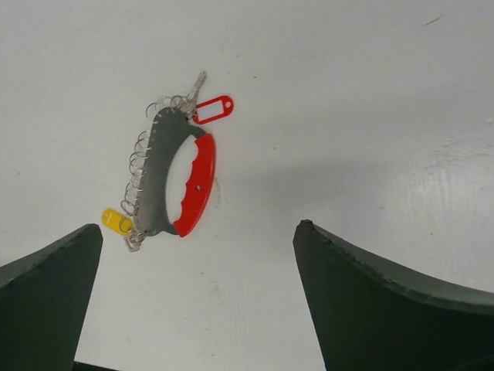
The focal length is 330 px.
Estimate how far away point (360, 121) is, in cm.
29.8
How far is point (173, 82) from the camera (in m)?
0.38
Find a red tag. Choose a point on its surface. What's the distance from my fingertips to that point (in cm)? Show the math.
Where the fingertips would meet: pixel (196, 228), depth ≈ 14.9 cm
Red tag: pixel (216, 108), depth ≈ 35.5 cm
Forward = object depth - fingertip depth = 35.5 - 14.9 = 20.6 cm
Right of the fingertips ≈ 1.9 cm
Down from the fingertips ≈ -10.3 cm
Distance = sqrt(forward^2 + right^2 + down^2) = sqrt(20.6^2 + 1.9^2 + (-10.3)^2) = 23.1 cm
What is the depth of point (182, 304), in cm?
38.4
